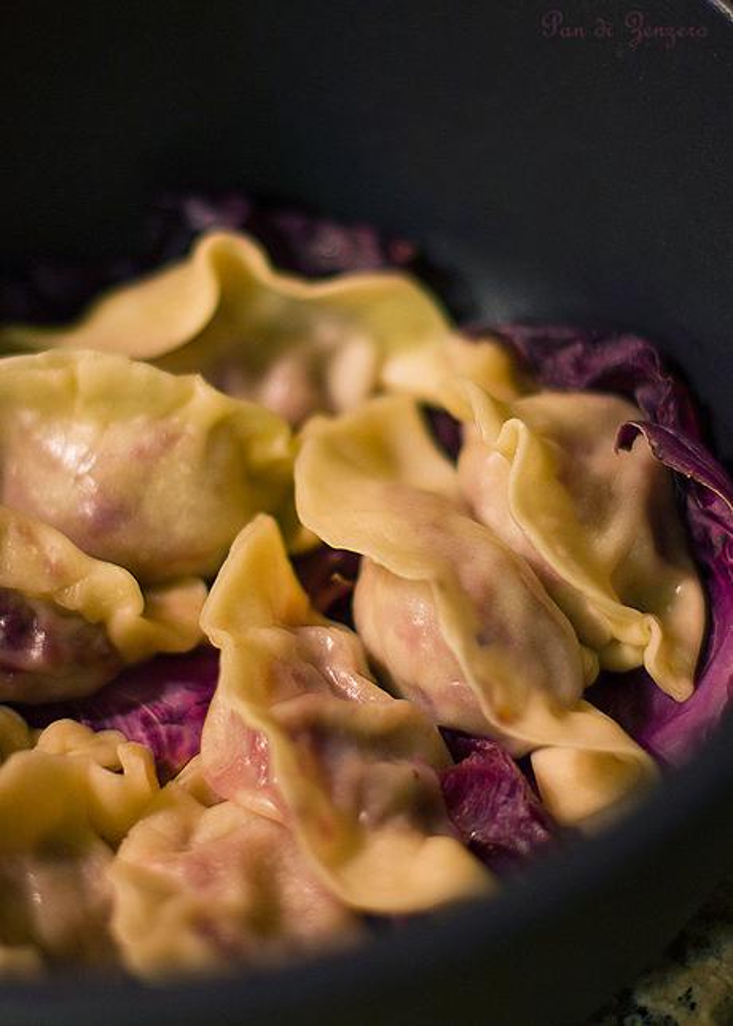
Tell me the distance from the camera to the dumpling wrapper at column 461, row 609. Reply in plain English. I'd estimate 35.7 cm.
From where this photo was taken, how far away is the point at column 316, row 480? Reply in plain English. 39.1 cm or so.
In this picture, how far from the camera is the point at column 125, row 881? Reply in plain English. It's roughly 33.1 cm from the lens.
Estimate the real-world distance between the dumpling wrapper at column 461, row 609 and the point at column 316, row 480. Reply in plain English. Roughly 4.8 cm in a straight line.
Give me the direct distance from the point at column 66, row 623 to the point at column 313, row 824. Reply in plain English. That's roughly 7.2 cm.
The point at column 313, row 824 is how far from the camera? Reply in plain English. Close to 32.9 cm.
